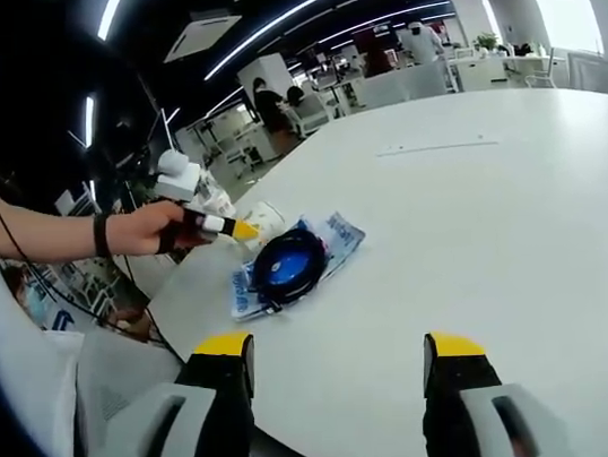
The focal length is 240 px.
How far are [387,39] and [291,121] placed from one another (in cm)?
202.0

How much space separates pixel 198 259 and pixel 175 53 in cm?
362.1

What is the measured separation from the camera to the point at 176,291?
49.3 cm

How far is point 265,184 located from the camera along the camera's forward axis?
0.770m

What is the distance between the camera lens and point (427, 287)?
0.727 ft

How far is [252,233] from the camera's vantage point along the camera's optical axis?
384 millimetres

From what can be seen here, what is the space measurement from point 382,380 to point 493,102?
884mm

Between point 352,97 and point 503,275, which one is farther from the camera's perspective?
point 352,97

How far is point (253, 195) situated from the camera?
0.742 meters

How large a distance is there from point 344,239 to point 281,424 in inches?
9.76

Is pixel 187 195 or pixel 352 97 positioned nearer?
pixel 187 195

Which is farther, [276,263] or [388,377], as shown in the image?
[276,263]

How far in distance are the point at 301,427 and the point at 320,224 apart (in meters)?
0.310

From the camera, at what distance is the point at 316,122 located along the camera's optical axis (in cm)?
292.4

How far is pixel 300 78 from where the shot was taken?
181.75 inches

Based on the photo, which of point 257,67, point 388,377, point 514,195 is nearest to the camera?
point 388,377

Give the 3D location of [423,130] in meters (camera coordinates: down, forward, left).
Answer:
(-0.274, 0.560, -0.322)

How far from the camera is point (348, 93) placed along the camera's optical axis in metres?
5.237

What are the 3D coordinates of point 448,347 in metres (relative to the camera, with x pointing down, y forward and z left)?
(0.047, 0.072, -0.055)

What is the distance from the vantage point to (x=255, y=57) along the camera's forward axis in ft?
14.088

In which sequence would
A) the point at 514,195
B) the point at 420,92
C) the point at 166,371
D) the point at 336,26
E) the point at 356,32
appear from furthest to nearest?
the point at 336,26 → the point at 356,32 → the point at 420,92 → the point at 166,371 → the point at 514,195

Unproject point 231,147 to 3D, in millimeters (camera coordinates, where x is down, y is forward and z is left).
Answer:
(-1747, 4843, 1622)

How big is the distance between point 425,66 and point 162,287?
1392 millimetres
